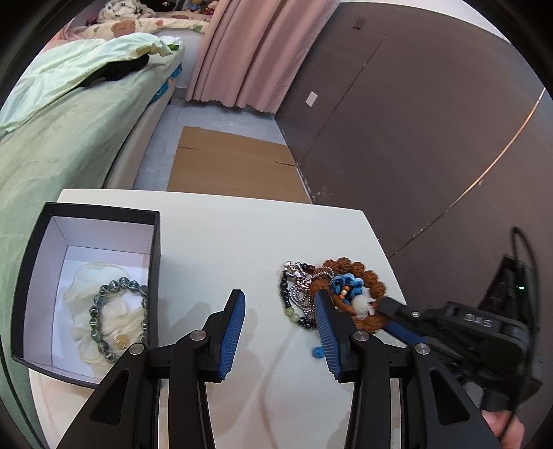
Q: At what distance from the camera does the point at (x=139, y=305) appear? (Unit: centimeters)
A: 13.6 cm
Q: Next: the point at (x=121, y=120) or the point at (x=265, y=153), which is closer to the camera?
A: the point at (x=121, y=120)
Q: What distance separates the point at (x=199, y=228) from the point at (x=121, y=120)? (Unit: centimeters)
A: 38.4 cm
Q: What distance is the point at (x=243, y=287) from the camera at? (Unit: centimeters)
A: 18.9 cm
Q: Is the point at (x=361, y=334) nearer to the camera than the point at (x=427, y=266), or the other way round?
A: the point at (x=361, y=334)
